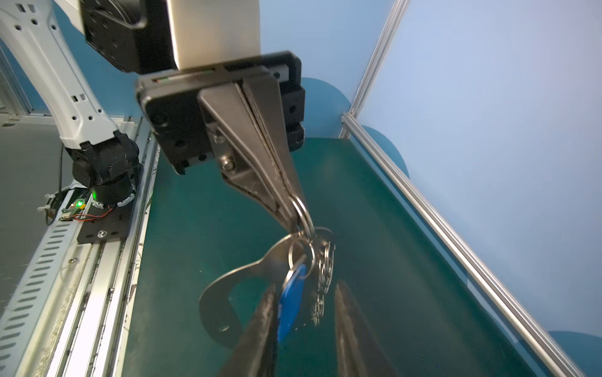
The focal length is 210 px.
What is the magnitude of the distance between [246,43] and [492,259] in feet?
2.183

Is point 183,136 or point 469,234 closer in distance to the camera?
point 183,136

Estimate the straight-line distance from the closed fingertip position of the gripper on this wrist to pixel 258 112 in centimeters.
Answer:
8.4

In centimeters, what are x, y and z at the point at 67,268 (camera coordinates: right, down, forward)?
(-38.3, 14.7, 34.4)

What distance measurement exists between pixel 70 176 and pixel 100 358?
1.127 ft

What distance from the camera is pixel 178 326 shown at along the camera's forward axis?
33.0 cm

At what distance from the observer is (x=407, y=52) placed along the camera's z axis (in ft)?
2.299

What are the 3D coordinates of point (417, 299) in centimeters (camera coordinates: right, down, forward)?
(25.9, 26.8, 47.5)

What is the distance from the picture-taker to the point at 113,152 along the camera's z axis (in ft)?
1.216

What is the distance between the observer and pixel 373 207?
26.10 inches

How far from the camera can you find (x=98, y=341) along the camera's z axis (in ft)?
0.975

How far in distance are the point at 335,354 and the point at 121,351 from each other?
32.2 cm

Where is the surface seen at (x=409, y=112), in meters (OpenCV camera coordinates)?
(0.353, -0.182, 0.696)

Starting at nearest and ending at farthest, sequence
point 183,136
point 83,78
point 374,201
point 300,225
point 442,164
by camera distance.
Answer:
point 300,225, point 183,136, point 83,78, point 442,164, point 374,201

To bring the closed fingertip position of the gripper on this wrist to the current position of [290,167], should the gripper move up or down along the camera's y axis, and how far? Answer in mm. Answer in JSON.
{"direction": "up", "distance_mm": 53}

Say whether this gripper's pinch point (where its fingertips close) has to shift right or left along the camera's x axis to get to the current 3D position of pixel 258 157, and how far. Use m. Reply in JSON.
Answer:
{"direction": "left", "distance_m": 0.020}

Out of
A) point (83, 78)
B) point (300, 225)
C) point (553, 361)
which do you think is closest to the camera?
point (300, 225)

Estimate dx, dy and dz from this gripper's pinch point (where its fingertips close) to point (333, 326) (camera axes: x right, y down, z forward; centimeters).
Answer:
(5.9, 21.7, 29.6)

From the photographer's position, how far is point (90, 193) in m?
0.424

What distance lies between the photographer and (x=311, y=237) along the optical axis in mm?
100

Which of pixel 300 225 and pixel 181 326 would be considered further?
pixel 181 326

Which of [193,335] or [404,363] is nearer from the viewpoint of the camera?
[193,335]

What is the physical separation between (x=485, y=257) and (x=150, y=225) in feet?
2.516

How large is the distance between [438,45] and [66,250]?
3.131 ft

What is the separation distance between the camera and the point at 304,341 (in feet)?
1.186

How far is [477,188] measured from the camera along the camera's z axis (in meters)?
0.529

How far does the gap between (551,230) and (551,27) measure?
1.215ft
